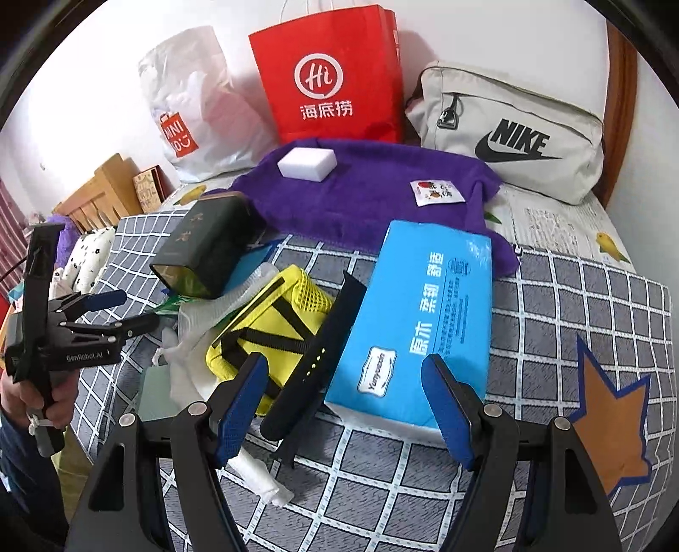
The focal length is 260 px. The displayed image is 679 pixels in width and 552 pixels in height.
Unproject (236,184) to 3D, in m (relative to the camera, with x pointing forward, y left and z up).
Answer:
(0.347, 0.163, 0.157)

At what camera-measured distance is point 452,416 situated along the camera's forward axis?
7.8cm

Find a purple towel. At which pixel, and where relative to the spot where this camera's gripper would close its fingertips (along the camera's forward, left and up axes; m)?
[369,191], offset (0.206, -0.032, 0.168)

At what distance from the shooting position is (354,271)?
257mm

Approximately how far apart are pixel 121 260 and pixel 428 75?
62.5cm

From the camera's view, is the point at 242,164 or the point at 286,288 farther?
the point at 242,164

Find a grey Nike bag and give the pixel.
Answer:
[509, 131]

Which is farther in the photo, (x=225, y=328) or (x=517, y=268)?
(x=517, y=268)

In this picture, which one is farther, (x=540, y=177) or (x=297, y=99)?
(x=297, y=99)

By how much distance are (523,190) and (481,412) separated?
15.37 inches

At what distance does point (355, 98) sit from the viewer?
337 millimetres

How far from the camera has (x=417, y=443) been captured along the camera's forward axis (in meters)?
0.153

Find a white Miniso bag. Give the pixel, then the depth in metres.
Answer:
(195, 106), 0.312 metres

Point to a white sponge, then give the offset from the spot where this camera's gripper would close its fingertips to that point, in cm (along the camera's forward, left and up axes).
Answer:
(306, 162), offset (22.4, 5.9, 22.4)

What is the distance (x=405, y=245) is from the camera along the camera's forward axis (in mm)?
191

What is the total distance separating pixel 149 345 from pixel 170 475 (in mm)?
149

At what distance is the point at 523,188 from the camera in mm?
318

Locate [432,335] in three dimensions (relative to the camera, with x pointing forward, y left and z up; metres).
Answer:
(0.141, -0.050, -0.027)

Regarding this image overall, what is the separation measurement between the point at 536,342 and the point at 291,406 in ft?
0.674

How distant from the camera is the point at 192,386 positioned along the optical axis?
17.4 cm

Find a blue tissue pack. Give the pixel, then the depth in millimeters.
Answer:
(419, 322), 148 millimeters

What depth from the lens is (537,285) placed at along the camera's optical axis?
20.8 centimetres

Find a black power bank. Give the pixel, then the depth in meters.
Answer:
(314,361), 0.173 meters
